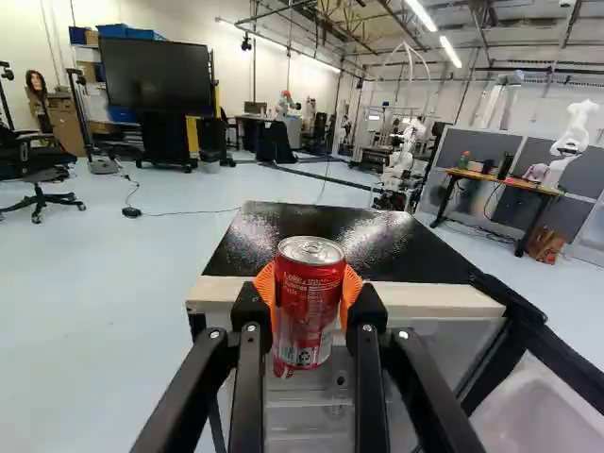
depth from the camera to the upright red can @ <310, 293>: 0.158 meters
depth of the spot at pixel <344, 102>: 7.302 meters
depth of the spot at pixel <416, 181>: 2.930 meters
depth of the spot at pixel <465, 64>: 6.333 meters
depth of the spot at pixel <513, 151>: 2.640 meters
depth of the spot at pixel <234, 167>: 4.743 meters
